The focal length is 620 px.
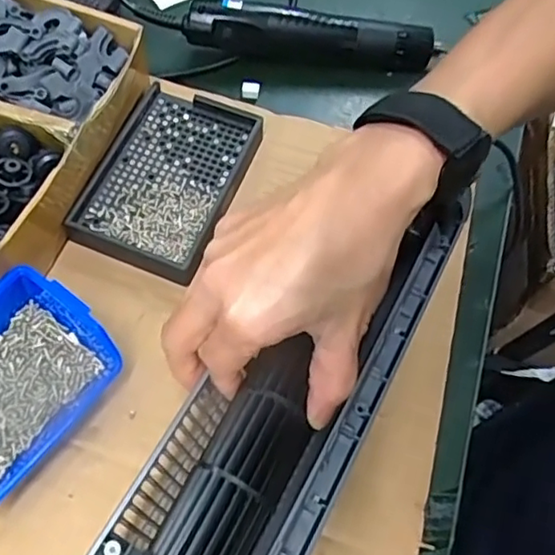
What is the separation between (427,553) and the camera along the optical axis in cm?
34.6

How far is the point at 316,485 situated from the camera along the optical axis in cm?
30.9

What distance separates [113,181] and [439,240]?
0.218 metres

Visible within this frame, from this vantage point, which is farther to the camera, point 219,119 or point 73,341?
point 219,119

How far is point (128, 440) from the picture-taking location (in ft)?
1.173

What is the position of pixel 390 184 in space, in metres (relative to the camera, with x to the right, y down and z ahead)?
(0.048, -0.040, 0.267)

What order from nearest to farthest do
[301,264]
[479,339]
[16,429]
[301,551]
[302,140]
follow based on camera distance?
[301,264], [301,551], [16,429], [479,339], [302,140]

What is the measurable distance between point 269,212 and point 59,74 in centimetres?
20.1

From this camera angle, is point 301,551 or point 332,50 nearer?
point 301,551

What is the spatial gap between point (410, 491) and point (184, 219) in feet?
0.689

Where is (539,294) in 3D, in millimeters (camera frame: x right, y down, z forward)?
(282, 16, 702)

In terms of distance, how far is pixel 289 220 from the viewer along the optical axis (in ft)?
0.883

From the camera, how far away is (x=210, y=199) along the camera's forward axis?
0.415 metres

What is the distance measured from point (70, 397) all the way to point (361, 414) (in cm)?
16.4

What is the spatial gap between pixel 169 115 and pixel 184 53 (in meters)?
0.082

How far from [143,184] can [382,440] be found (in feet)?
0.731

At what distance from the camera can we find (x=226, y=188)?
1.395 ft

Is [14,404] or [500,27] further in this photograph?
[14,404]

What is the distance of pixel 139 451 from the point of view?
1.169 feet

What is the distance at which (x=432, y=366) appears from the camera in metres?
0.398

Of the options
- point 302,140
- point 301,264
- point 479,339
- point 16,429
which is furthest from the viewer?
point 302,140

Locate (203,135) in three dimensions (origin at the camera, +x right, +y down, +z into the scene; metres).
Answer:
(-0.055, -0.105, 0.442)

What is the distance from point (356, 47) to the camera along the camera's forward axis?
488 millimetres
